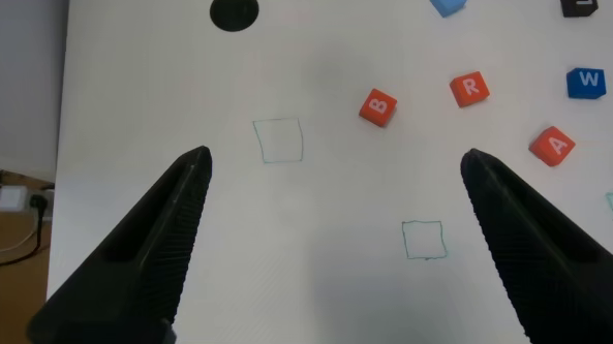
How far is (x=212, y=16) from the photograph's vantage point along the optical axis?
1.298 ft

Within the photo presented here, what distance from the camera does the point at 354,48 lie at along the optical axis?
0.38m

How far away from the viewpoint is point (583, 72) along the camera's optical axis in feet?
1.17

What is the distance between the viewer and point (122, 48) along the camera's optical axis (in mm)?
390

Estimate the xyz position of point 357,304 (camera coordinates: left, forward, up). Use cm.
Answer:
(-4.9, 32.3, -12.8)

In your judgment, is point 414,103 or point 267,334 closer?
point 267,334

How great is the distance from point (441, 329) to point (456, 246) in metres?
0.08

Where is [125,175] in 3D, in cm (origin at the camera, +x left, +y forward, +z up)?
(19.3, 35.6, -0.3)

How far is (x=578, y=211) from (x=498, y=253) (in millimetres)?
328

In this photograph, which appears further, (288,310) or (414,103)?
(414,103)

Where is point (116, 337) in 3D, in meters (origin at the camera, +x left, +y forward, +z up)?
(0.035, 0.060, -0.030)

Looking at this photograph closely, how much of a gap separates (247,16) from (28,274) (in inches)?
45.47

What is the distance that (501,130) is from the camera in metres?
0.36

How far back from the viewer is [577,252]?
0.08 m

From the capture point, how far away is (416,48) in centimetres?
38.3

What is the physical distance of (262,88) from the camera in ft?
1.23

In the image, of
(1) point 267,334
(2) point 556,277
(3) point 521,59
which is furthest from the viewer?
(3) point 521,59

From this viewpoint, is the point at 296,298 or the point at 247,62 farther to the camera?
the point at 247,62

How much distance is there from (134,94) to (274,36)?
17.2 cm

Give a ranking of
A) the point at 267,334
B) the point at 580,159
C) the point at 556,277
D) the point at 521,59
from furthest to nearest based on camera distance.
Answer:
the point at 521,59 > the point at 580,159 > the point at 267,334 > the point at 556,277

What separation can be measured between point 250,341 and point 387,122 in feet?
0.86

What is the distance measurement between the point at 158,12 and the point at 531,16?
0.45m

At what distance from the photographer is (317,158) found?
356mm
